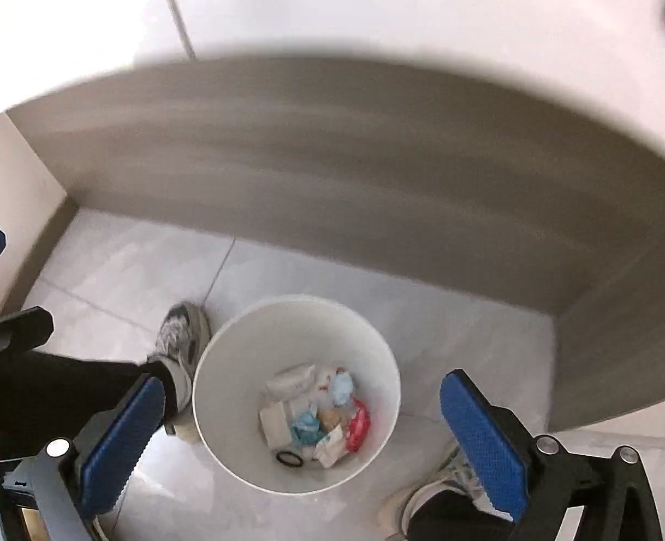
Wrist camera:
Give me the difference in range between the spot at pixel (75, 192) and the spot at pixel (471, 58), the first being farther. (in inches) Roughly is fine. Reply in plain English. Answer: Estimated 22 inches.
Is distance camera to the spot at pixel (428, 241) smaller than 31 inches? Answer: yes
What distance is the spot at pixel (569, 281) from the camera at? (in inches) Roughly is fine. Reply in plain English. Answer: 21 inches, roughly.
The spot at pixel (217, 48): more than 8.3 inches from the lens or not? Answer: yes
Judging from the image, how far is the spot at pixel (223, 495) from the spot at pixel (471, 58)? (in inches) Roughly is fine. Reply in plain English. Answer: It comes to 30 inches.
Depth reading at the spot at pixel (340, 388)? (in inches) Roughly is fine. Reply in plain English. Answer: Looks like 23 inches.
If I'm looking through this camera, how far away is the spot at pixel (223, 495)? (in inches) Roughly is fine. Reply in plain English. Answer: 20 inches.
